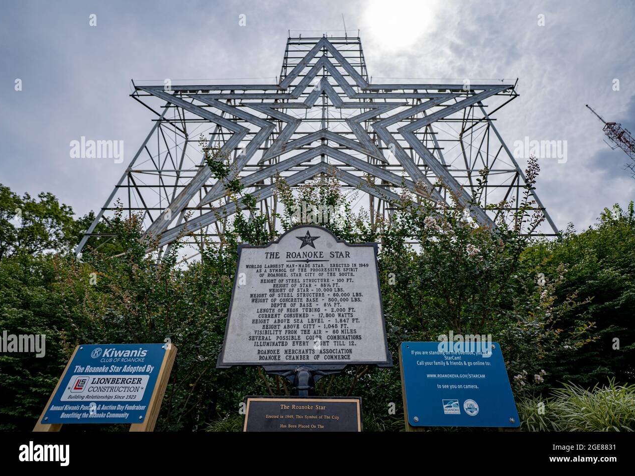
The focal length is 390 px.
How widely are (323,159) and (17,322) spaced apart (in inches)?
477

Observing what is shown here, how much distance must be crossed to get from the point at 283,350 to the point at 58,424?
3137mm

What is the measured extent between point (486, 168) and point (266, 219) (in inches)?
183

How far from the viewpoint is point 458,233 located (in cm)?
753

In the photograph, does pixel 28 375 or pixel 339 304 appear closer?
pixel 339 304

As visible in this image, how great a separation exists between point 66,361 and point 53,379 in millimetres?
875

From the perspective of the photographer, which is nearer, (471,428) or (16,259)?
(471,428)

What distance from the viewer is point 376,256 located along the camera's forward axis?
22.3 feet

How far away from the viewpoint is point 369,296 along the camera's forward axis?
20.7 ft

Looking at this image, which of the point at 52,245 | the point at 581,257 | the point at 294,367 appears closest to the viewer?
the point at 294,367

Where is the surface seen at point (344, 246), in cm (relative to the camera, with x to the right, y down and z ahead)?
(47, 14, 686)

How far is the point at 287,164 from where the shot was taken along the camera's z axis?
16844 mm

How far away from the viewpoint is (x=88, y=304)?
8.28 m

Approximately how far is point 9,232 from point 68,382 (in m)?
32.1

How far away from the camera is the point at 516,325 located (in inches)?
268

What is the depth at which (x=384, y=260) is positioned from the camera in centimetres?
806

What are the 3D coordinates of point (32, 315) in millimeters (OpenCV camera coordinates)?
(-8028, 2196, 11052)

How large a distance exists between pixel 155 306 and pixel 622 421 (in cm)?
797

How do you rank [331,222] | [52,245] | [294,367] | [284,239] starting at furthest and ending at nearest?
[52,245] → [331,222] → [284,239] → [294,367]

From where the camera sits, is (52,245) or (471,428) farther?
(52,245)

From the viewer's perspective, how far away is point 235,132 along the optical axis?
18.5 m

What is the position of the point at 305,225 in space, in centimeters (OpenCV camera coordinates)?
(-22, -23, 704)

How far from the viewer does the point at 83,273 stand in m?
13.8
